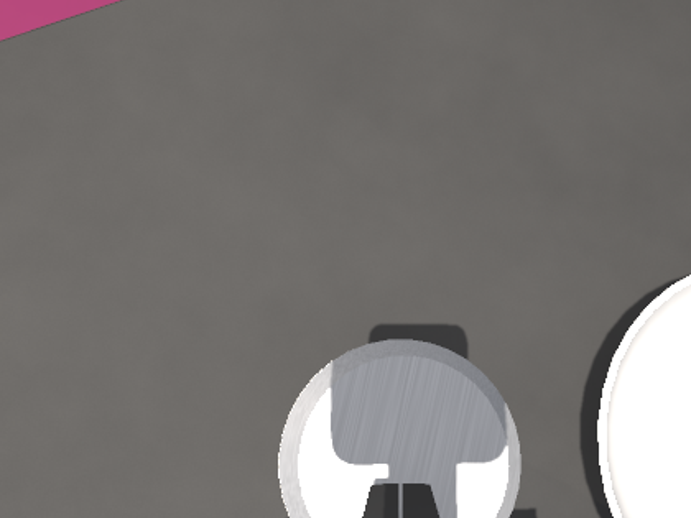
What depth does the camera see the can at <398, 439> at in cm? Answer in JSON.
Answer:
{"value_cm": 15.1}
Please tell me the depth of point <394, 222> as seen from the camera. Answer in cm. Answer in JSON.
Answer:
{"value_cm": 30.2}
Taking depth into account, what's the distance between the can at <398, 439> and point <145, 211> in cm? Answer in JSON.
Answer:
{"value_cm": 18.0}
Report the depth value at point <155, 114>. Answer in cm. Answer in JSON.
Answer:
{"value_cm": 30.5}
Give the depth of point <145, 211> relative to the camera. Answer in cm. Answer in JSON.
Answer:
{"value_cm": 29.6}
